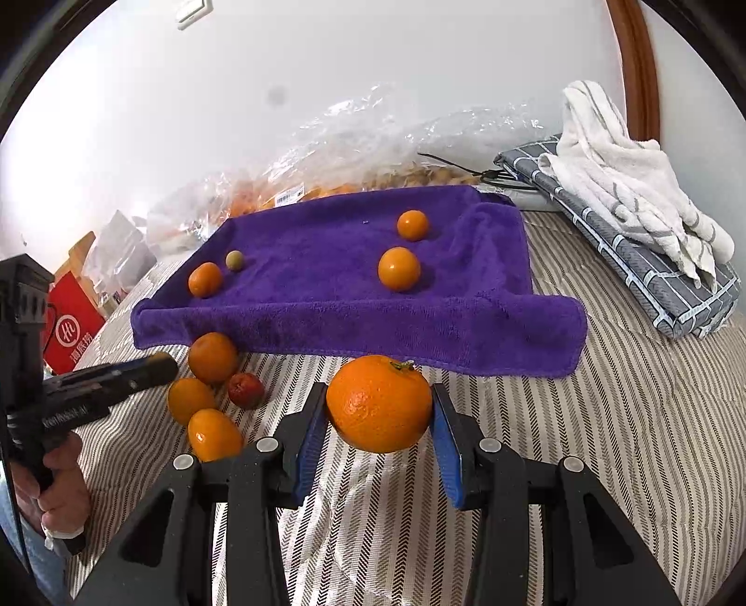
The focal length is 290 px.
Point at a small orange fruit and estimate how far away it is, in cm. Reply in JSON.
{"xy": [400, 270], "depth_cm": 20.1}
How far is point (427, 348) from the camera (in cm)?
16.2
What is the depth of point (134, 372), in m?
0.131
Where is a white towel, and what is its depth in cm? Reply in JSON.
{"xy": [591, 141], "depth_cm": 19.0}
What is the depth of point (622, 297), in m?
0.172
